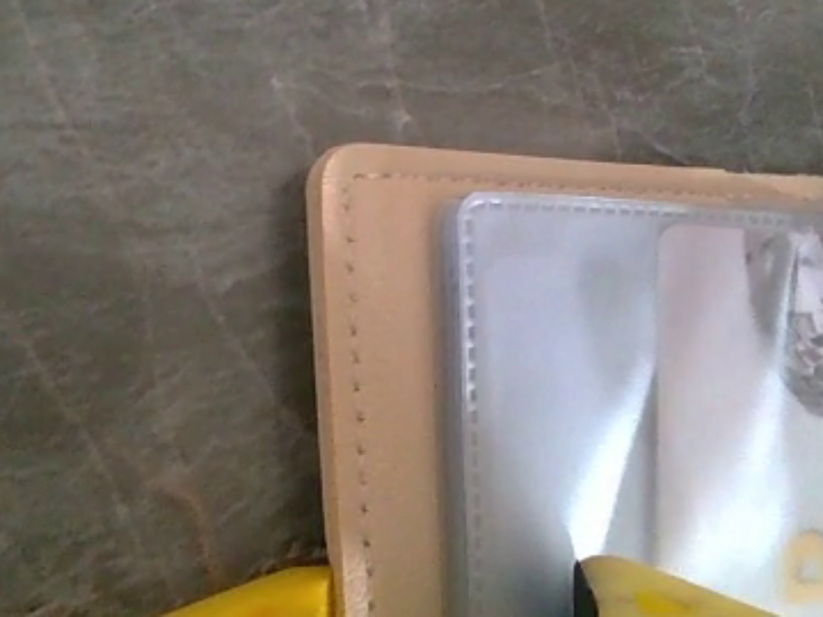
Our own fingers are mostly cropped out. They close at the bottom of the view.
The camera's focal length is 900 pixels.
<question>In which direction and by how much should the end effector translate sideways to align with the card holder at pixel (380, 321)?</question>
<answer>0.4 inches to the left</answer>
<question>Am I supposed to move up or down in my camera frame to point at the card holder at pixel (380, 321)?
1. down 2. up</question>
<answer>2</answer>
<question>How far in front of the end effector tip, along its axis, is the card holder at pixel (380, 321)?</question>
<answer>0.5 inches</answer>
